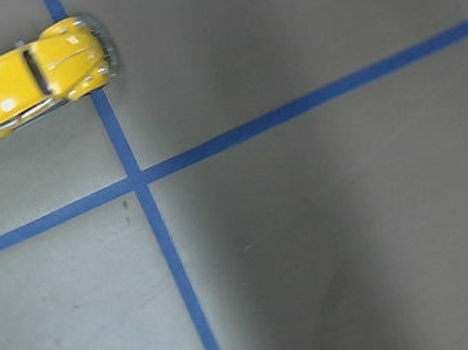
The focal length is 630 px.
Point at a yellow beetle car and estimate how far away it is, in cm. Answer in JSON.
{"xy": [48, 73], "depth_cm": 40.1}
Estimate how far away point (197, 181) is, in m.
0.44
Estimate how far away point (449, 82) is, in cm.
41.5
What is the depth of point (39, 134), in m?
0.44
